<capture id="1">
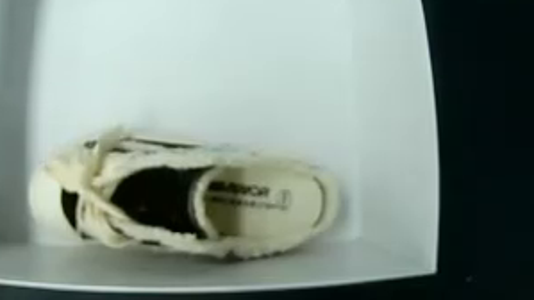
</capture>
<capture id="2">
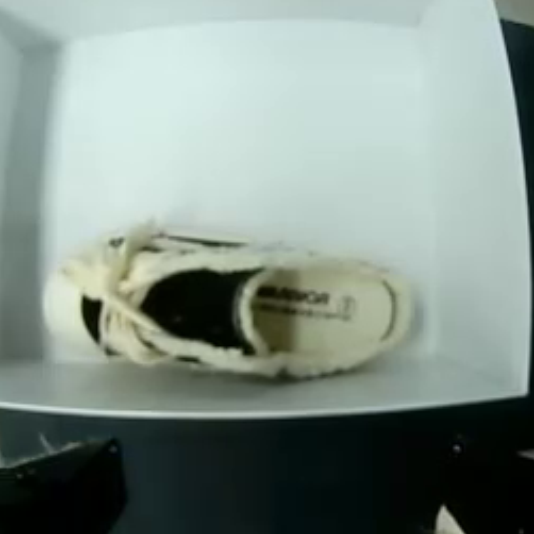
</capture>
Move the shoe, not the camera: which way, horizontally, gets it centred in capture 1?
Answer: Right
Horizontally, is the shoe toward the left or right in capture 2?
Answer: Left
